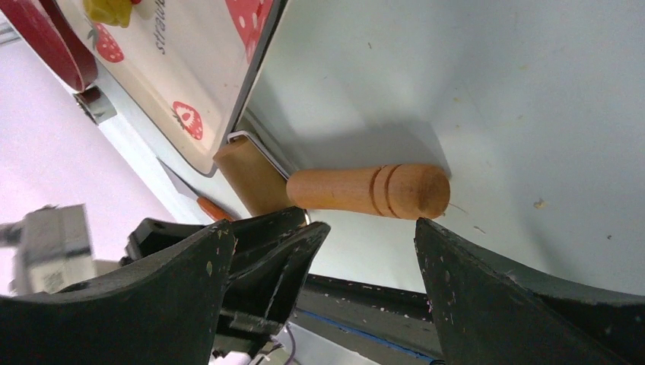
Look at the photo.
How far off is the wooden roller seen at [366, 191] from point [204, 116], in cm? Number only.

21.1

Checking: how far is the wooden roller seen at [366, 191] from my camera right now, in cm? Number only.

17.5

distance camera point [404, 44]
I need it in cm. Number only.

13.6

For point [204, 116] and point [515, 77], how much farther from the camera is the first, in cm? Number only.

20.2

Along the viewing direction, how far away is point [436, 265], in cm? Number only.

11.8

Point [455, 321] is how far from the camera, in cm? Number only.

10.2

